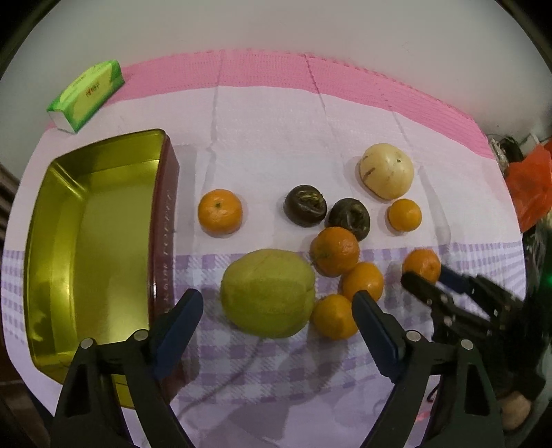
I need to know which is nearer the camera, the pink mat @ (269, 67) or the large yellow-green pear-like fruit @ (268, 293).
That would be the large yellow-green pear-like fruit.

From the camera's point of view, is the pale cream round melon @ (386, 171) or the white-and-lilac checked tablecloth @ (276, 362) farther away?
The pale cream round melon, I'd say.

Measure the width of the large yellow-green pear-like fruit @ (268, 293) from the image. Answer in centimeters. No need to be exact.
I'd put it at 6 cm.

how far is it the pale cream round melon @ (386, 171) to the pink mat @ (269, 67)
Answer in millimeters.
Somewhere around 276 mm.

